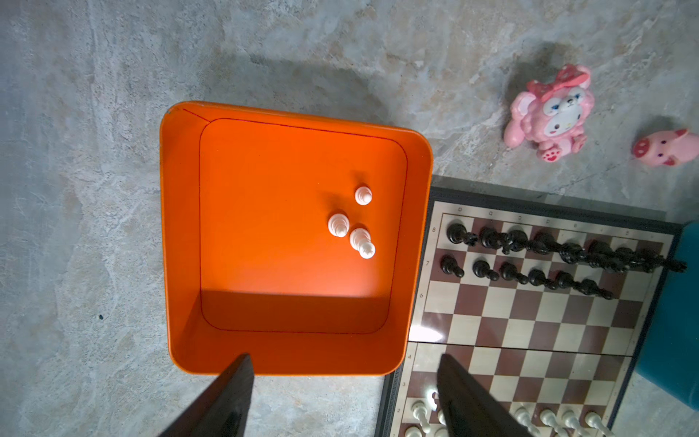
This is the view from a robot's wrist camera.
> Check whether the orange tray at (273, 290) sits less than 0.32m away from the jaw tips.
Yes.
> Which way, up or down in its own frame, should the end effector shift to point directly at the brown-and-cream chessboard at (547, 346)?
Down.
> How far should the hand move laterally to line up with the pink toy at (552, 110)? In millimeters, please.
Right 170mm.
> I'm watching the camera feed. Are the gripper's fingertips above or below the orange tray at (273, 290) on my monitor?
Below.
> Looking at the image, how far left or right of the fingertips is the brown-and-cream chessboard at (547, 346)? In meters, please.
Right 0.222m.
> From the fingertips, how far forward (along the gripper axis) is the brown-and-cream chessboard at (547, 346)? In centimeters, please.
~11.8cm.
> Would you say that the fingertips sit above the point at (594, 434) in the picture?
Yes.
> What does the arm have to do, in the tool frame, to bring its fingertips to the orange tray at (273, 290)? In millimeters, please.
Left 66mm, then down 71mm, then forward 124mm.
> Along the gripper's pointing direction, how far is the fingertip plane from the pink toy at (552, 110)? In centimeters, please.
~15.1cm.
